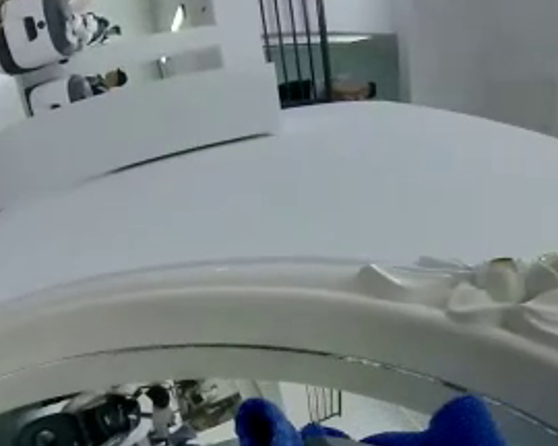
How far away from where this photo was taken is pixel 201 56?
315.3cm

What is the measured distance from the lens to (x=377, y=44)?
398.1 cm

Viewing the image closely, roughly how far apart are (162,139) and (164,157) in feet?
0.211

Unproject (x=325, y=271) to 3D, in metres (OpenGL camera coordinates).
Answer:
(0.024, -0.025, -0.160)

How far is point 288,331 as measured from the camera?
146 mm

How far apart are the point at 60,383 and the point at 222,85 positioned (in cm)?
105.3

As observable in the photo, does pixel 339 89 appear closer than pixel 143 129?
No

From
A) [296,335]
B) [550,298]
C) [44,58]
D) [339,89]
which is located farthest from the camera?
[339,89]

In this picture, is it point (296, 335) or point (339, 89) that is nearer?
point (296, 335)

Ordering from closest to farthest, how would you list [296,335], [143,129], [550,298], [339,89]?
[550,298] → [296,335] → [143,129] → [339,89]

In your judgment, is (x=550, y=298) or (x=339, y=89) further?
(x=339, y=89)

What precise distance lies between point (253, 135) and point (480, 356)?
1114mm

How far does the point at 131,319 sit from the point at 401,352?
14.8 centimetres

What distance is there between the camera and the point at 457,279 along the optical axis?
130 mm

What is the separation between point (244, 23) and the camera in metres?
3.117

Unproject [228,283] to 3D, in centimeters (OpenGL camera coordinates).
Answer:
(-2.8, -3.3, -16.5)

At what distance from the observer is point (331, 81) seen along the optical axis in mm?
3944

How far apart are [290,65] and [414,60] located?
175.6 cm

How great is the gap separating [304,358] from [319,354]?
1.0cm

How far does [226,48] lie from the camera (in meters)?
3.125

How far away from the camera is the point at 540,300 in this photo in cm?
10.2

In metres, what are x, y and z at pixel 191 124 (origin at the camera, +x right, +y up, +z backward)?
(-0.297, 0.338, -1.053)

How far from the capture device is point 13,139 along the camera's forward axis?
2.766 ft
